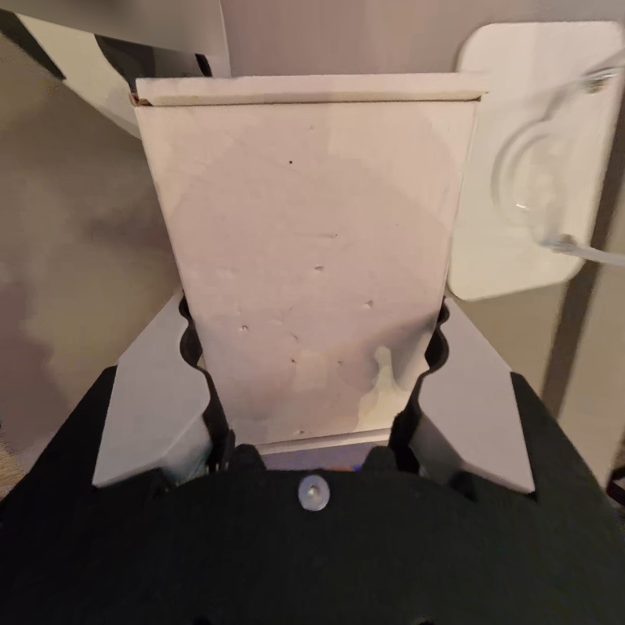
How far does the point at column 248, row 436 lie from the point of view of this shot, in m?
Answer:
0.133 m
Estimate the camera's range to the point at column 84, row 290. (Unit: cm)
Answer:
20.4 cm
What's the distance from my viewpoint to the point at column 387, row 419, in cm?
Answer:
13.5 cm
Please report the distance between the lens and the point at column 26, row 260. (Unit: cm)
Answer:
19.1 cm
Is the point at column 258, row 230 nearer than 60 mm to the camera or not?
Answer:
Nope
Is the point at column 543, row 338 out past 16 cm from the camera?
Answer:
Yep
